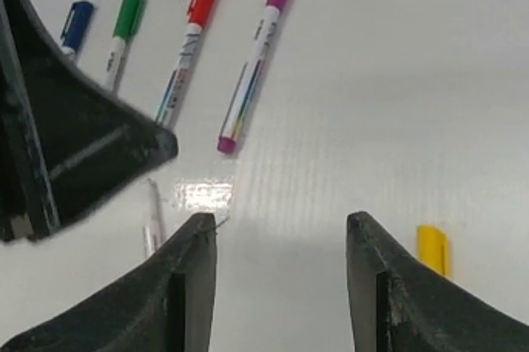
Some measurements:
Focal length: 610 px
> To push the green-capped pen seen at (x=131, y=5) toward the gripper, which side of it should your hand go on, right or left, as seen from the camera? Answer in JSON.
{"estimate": "left"}
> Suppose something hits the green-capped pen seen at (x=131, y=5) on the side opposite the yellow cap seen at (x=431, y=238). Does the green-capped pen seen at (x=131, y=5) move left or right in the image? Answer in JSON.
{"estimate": "right"}
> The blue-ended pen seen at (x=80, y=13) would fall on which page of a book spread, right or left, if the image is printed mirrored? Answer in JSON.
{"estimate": "right"}
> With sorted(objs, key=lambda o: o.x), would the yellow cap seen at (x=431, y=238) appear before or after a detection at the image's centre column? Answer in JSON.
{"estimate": "after"}
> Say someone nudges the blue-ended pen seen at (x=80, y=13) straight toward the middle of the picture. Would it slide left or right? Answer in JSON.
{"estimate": "right"}
